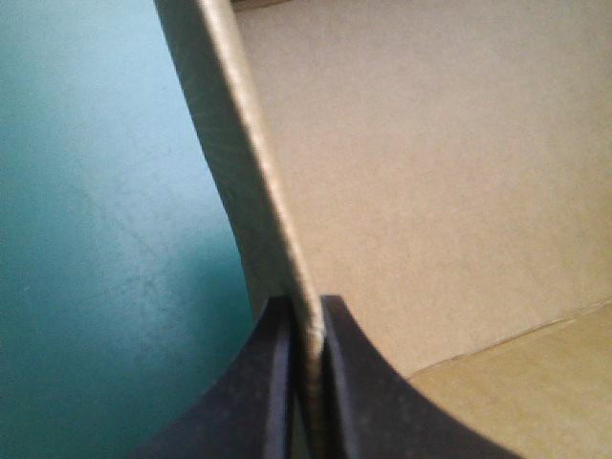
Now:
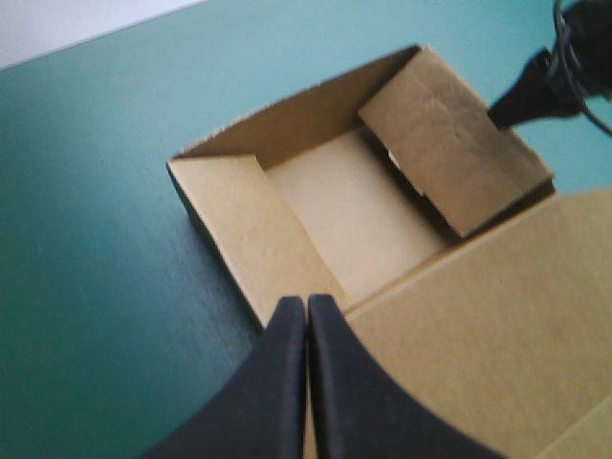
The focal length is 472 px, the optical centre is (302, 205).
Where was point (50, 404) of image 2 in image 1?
out of view
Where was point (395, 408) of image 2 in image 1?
on the gripper
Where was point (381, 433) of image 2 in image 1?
on the gripper
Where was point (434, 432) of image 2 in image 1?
on the gripper
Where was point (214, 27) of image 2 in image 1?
out of view
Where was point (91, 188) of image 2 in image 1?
[42, 157]
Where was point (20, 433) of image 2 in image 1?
out of view
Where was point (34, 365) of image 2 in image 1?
out of view
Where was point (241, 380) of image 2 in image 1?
on the gripper
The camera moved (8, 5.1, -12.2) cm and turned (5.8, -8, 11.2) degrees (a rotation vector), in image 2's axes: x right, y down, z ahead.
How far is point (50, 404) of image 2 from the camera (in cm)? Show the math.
In image 1: out of view, so can't triangulate
Estimated depth: about 41.2 cm
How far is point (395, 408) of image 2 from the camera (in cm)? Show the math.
In image 1: it moves with the camera, so can't triangulate
Estimated depth: about 7.0 cm
